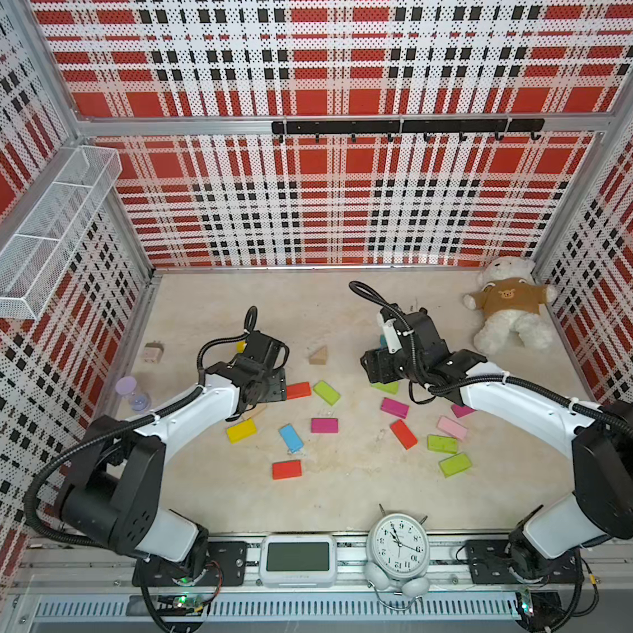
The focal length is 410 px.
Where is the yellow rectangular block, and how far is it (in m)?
(241, 430), 0.914 m
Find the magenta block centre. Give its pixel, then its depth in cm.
(317, 425), 91.9 cm
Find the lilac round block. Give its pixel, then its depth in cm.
(122, 384), 89.2 cm
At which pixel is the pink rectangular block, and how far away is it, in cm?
(447, 426), 91.6 cm
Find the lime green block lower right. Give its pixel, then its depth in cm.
(445, 444), 88.3 cm
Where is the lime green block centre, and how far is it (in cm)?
(322, 388), 97.4 cm
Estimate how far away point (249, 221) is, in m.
1.164
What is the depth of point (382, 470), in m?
0.858
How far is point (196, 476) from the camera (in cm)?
86.0
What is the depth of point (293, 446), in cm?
89.0
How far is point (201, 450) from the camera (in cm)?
89.1
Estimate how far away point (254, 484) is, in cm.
84.7
